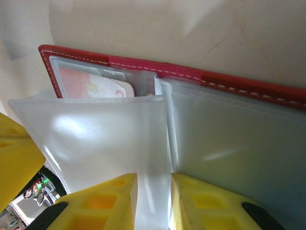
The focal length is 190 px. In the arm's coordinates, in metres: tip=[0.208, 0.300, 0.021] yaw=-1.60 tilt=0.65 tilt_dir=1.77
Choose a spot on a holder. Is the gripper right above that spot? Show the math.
Holder: at (229, 81)
Spot straight below the gripper: (154, 182)
Error right in the picture ≈ 0.022 m
Error up in the picture ≈ 0.058 m
Picture right, in the arm's axes = (cos(yaw), sin(yaw)) = (cos(-1.60), sin(-1.60)) = (-0.029, -1.000)
Picture up, in the arm's axes = (-sin(yaw), cos(yaw)) = (1.000, -0.029)
Move = error right × picture right + error up × picture up = 0.022 × (-0.029, -1.000) + 0.058 × (1.000, -0.029) = (0.057, -0.024) m
Goal = tip + move = (0.208, 0.300) + (0.057, -0.024) = (0.265, 0.276) m
Distance to move = √(0.057² + (-0.024)²) = 0.062 m
Lined up (within 0.02 m)? 0.062 ≥ 0.02, so no
